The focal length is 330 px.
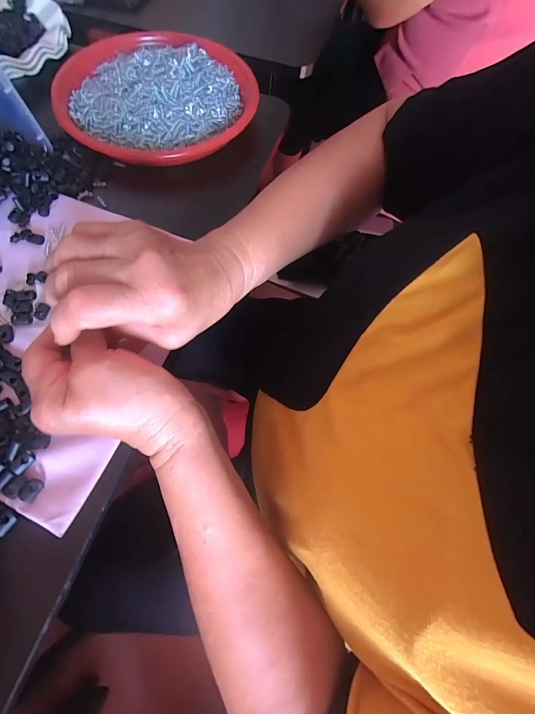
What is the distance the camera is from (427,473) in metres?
0.160

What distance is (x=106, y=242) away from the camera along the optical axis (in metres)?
0.190

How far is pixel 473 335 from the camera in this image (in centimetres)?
17.4

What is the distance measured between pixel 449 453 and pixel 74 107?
1.647 ft

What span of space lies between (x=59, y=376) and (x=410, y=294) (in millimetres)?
216

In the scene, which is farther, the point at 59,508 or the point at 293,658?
the point at 59,508

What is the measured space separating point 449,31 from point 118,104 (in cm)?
58.8

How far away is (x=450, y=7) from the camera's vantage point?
0.508 meters

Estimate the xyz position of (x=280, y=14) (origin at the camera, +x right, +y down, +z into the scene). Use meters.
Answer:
(0.024, -0.643, 0.568)

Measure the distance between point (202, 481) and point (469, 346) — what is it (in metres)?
0.168

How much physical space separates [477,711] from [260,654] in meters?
0.118

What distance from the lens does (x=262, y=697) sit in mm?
197

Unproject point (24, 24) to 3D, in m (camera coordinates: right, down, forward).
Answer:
(-0.321, -0.439, 0.375)

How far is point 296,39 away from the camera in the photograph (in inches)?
24.13

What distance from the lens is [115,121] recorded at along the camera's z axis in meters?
0.338

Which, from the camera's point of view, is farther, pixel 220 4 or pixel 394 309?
pixel 220 4

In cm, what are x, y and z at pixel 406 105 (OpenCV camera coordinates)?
(11.7, -21.3, 27.0)

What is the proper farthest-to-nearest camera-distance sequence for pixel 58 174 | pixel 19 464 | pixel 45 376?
pixel 58 174 → pixel 19 464 → pixel 45 376

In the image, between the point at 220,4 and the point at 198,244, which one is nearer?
the point at 198,244

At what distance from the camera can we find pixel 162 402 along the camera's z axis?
0.657 feet

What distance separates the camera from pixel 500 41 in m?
0.541

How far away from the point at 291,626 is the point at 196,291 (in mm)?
213

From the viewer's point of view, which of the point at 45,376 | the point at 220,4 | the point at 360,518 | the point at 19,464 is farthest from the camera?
the point at 220,4
